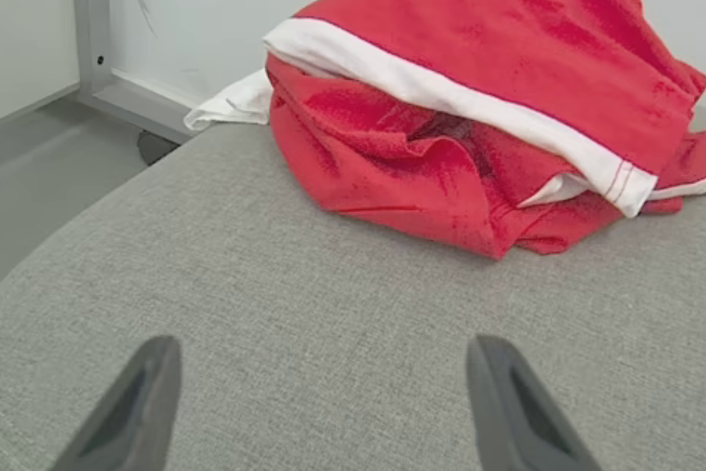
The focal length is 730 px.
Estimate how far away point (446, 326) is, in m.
0.294
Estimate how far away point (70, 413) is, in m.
0.270
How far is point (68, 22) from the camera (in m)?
0.865
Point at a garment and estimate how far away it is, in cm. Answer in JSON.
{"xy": [484, 94], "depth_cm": 32.8}
